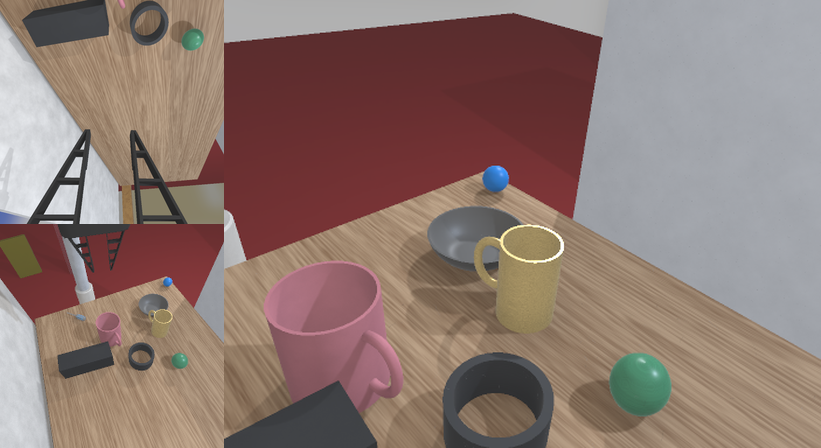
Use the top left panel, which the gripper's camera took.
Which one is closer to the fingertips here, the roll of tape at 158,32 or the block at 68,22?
The block
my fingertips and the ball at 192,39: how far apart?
40.7 centimetres
